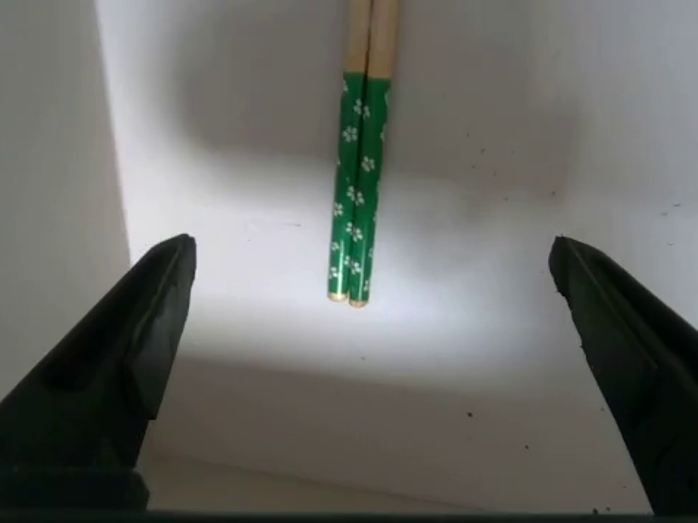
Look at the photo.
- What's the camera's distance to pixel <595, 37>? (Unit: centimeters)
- I'd estimate 13.7 cm.
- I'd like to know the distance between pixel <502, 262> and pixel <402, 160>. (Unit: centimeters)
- Estimated: 5.0 cm.
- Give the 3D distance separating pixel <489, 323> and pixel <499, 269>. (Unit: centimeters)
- Around 2.1 cm, point to point.
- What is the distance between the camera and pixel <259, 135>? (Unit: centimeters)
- I'd say 16.6 cm.
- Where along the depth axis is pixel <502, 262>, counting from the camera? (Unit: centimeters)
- Estimated at 16.7 cm.
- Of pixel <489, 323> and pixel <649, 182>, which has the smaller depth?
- It looks like pixel <649, 182> is nearer.
